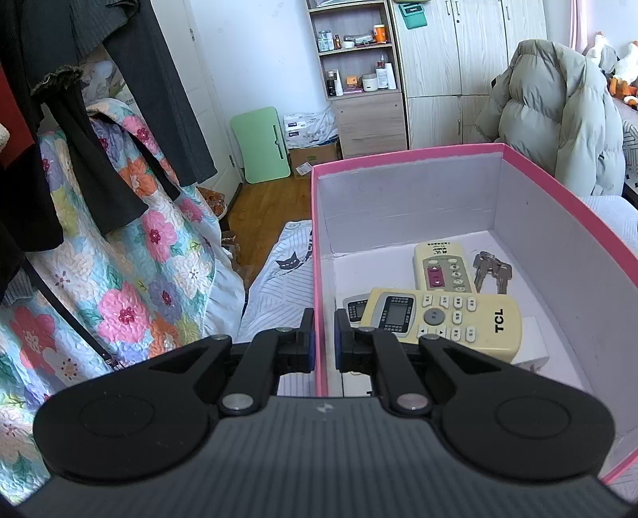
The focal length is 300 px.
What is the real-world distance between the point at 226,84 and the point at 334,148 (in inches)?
37.45

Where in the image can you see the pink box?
[566,187]

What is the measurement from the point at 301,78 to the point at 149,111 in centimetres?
146.0

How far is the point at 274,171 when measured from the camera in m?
2.304

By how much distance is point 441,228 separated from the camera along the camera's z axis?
0.311 m

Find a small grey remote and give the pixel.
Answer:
[356,306]

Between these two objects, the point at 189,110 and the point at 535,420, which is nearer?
the point at 535,420

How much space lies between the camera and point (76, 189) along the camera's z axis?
53.8 cm

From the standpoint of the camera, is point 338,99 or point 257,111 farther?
point 257,111

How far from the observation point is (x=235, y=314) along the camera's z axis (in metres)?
1.089

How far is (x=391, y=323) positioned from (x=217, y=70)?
2.260 meters

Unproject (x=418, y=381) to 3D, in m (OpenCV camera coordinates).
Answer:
(0.023, 0.033, 0.066)

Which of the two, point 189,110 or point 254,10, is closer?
point 189,110

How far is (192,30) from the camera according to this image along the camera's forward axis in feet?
5.118

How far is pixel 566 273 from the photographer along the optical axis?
0.607ft

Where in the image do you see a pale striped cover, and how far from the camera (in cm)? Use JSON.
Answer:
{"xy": [279, 279], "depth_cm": 31.9}

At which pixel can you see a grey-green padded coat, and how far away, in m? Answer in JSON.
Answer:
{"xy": [558, 116], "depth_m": 0.638}

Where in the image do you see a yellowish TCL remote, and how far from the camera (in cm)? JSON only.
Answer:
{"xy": [447, 319], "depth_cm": 19.8}

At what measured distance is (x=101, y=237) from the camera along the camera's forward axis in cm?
58.0

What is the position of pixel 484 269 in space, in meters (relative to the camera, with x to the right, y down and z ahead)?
(0.161, 0.023, 0.271)

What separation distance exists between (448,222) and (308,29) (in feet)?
6.373

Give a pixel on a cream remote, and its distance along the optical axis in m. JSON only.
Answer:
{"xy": [445, 267], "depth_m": 0.261}

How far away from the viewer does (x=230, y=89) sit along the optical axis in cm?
192.7
